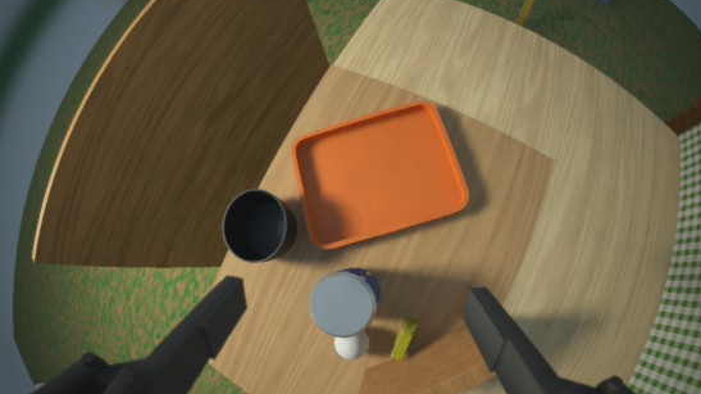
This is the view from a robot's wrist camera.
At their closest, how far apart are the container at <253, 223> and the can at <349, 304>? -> roughly 7.3 centimeters
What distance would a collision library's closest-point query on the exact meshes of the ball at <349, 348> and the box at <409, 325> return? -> roughly 3.2 centimeters
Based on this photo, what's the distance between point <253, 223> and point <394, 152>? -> roughly 24.7 centimeters
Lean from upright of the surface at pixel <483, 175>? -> roughly 90 deg
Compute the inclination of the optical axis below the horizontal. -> roughly 75 deg
